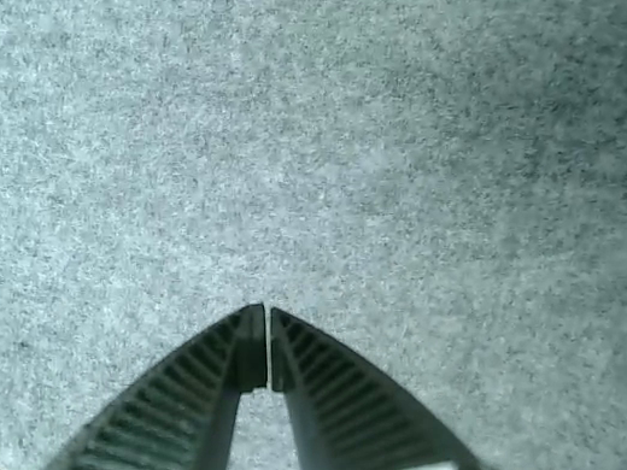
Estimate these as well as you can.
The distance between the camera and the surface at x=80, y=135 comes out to two hundred sixty-three millimetres.
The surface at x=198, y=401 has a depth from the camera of ninety-seven millimetres.
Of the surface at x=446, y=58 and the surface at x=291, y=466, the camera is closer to the surface at x=446, y=58.
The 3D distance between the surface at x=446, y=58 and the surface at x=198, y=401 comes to one hundred eighty-six millimetres.
